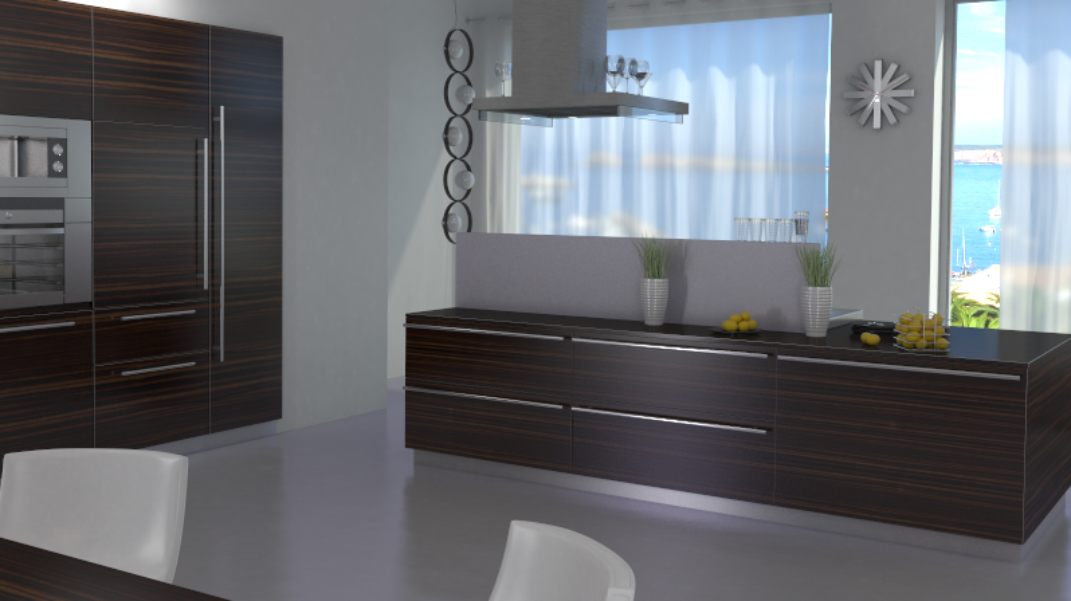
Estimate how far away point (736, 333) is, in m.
5.891
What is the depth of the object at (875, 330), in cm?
596.8
